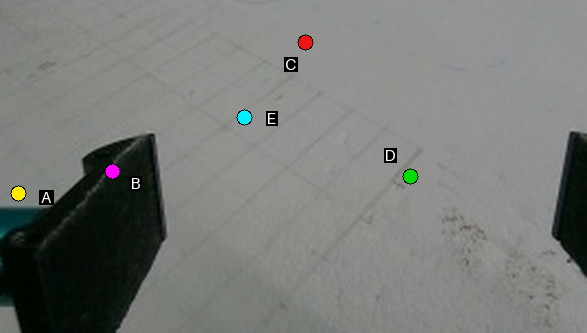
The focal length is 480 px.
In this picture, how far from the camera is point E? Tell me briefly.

I'd estimate 22.9 cm.

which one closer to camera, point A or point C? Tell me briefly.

Point A sits closer.

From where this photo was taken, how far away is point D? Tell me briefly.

About 20.5 cm from the camera.

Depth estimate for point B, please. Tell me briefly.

Maybe 8.2 cm.

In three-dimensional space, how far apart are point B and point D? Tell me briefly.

14.7 cm

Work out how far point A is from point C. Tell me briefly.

My estimate is 16.0 cm.

